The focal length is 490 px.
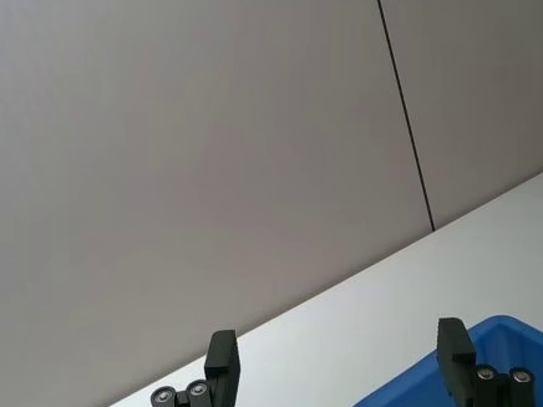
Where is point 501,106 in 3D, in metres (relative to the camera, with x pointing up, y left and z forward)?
(0.133, -0.315, 0.642)

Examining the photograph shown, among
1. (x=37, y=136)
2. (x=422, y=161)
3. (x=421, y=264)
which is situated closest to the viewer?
(x=37, y=136)

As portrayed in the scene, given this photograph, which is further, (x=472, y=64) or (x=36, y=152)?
(x=472, y=64)

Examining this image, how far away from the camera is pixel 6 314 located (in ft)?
1.517

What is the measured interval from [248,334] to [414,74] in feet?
1.196

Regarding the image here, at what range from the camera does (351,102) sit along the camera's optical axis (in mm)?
560

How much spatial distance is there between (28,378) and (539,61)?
0.719 metres

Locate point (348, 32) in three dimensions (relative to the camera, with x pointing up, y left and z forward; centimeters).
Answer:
(19.4, -8.7, 54.2)

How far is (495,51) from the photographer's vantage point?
0.618 metres

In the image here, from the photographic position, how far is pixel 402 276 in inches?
22.24

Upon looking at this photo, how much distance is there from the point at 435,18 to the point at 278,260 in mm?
351

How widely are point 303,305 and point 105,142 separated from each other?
0.281 meters

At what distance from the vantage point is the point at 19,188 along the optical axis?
447 millimetres

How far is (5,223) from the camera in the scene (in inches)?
17.61

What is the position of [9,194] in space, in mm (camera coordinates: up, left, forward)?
(8, 228, 445)

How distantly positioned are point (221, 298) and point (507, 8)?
0.515m

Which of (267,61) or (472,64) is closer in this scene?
(267,61)

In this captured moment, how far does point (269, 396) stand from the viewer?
458 millimetres

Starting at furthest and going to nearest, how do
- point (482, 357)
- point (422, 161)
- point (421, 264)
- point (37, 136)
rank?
point (422, 161)
point (421, 264)
point (37, 136)
point (482, 357)

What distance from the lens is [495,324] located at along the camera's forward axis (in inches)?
13.38

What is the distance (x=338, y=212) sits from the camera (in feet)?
1.908

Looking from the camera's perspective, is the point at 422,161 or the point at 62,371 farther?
the point at 422,161

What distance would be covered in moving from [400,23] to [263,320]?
0.385m
